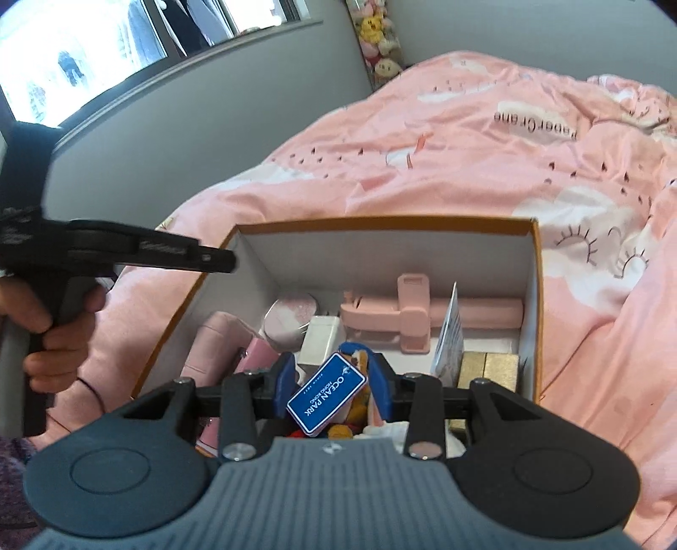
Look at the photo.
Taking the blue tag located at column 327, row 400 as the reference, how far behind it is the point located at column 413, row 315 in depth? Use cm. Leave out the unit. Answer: 5
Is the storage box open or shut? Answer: The storage box is open at the top.
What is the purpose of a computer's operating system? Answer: An operating system manages a computer's hardware and allows other programs to run on it.
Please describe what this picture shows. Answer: The picture shows a black and grey gripper reaching into an open box of assorted small items on a bed with pink patterned bedding, while a hand holds a dark device at the left.
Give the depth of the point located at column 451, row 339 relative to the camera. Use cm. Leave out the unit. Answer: 18
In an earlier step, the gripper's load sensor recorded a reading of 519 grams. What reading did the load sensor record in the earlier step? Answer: 519 grams
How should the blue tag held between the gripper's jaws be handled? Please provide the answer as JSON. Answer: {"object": "blue tag", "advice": "Grip it gently by its edges and avoid bending it or pulling hard on anything attached to it."}
